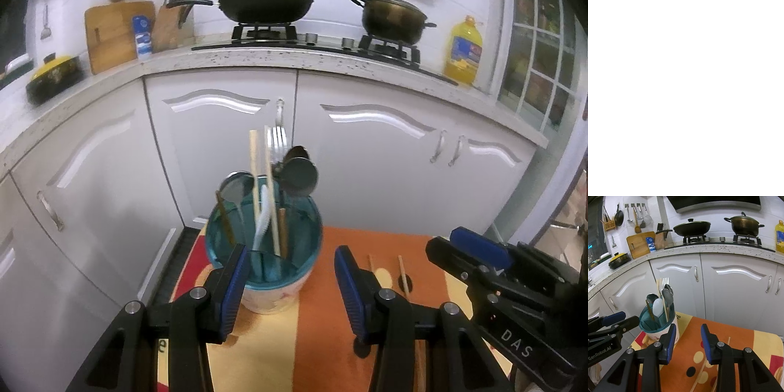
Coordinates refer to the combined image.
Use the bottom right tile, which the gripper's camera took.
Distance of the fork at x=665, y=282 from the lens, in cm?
27.7 cm from the camera.
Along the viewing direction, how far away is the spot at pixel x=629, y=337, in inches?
Approximately 24.0 in.
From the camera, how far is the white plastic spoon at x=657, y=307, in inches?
Maybe 10.7 in.
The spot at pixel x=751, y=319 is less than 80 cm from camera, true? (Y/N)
Y.
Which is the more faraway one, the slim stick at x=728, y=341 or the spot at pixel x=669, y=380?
The slim stick at x=728, y=341 is the more distant one.
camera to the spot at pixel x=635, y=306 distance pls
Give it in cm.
66.6 cm.
